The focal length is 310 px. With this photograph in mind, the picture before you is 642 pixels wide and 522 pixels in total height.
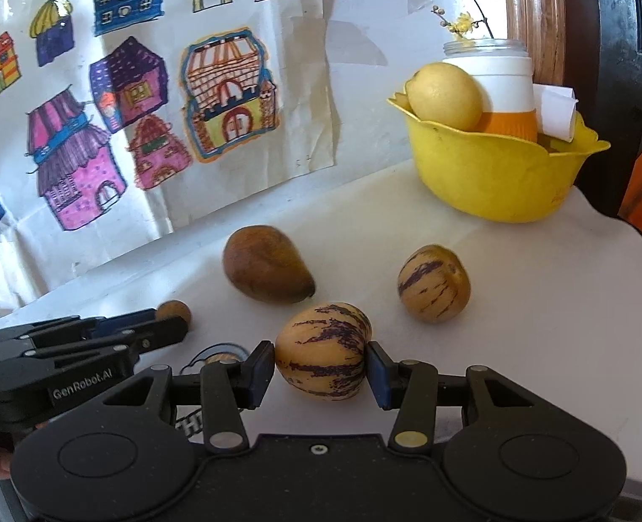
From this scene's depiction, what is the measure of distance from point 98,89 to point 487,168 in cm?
29.3

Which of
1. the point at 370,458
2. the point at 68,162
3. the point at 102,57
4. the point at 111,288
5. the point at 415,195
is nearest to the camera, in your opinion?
the point at 370,458

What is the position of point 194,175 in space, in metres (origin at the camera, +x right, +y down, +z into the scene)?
(-0.103, -0.071, 0.238)

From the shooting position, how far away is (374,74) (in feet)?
0.927

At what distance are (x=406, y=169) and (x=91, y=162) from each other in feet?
1.028

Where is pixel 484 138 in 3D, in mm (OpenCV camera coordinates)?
(110, -83, 181)

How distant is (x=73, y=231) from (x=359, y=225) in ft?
0.813

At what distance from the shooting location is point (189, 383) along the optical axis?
84 mm

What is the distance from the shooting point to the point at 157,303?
0.770ft

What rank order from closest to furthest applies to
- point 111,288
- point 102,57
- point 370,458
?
point 370,458 → point 102,57 → point 111,288

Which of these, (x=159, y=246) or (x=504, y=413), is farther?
(x=159, y=246)

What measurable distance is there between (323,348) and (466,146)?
0.176 meters

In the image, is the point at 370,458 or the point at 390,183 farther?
the point at 390,183

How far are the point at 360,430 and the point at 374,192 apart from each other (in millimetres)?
232

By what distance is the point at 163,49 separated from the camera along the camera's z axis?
175 millimetres

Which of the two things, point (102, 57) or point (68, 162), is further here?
point (68, 162)

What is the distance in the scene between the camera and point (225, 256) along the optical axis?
210mm

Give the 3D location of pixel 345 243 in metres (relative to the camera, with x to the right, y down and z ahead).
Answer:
(0.020, -0.014, 0.259)

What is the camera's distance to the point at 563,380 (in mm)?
136

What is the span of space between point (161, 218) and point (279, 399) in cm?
17.5

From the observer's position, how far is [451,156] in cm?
22.1

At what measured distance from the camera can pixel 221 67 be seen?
207 millimetres

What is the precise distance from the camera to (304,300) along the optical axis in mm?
202
